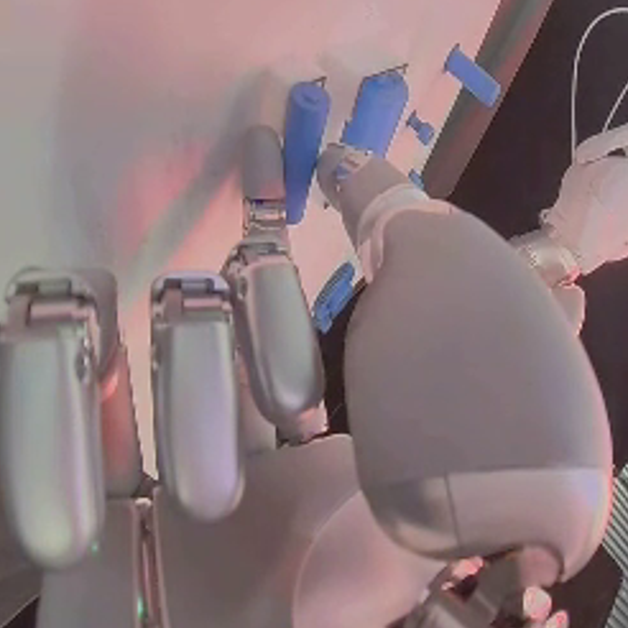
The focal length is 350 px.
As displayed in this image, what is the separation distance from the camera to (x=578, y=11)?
42.0 cm

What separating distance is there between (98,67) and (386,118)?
0.115 meters

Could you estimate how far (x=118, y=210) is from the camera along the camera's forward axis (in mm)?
104

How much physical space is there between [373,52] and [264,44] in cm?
7.4

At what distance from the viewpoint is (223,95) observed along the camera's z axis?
0.347 ft

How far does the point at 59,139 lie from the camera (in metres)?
0.073

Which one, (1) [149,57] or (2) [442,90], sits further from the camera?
(2) [442,90]

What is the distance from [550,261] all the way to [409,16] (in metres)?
0.284

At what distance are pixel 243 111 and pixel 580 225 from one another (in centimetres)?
36.5

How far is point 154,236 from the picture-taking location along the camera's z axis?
0.410 ft

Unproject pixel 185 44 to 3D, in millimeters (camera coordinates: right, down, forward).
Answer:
(-38, -60, 82)

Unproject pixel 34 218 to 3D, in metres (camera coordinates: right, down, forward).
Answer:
(-0.081, -0.019, 0.080)

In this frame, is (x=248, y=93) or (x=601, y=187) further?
(x=601, y=187)

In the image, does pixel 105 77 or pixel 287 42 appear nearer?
pixel 105 77

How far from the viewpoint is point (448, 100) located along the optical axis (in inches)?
10.89

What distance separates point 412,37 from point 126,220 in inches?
6.62

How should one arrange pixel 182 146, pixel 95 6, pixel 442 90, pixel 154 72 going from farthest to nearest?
pixel 442 90, pixel 182 146, pixel 154 72, pixel 95 6

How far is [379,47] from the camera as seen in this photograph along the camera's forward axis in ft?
0.493

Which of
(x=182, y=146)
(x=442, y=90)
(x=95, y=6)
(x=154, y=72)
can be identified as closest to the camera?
(x=95, y=6)

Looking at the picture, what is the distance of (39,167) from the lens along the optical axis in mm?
73

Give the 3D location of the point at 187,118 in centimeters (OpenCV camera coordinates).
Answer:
(-4.2, -5.0, 10.2)

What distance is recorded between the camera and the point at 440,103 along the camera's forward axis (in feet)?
0.868

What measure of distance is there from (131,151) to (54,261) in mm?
39
